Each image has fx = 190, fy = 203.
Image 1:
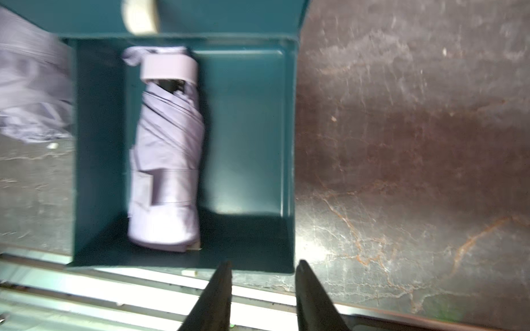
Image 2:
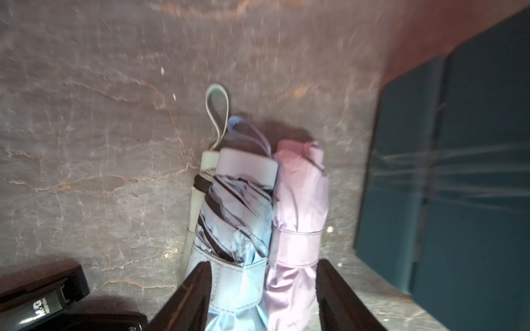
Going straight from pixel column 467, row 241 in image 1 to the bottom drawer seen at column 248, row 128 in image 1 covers 264 millimetres.
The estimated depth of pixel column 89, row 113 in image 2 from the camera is 196 millimetres.
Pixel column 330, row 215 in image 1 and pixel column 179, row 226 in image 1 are 155 millimetres apart.
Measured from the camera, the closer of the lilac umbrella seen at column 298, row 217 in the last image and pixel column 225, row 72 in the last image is the lilac umbrella seen at column 298, row 217 in the last image.
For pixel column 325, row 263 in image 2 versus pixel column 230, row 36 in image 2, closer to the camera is pixel column 325, row 263 in image 2.
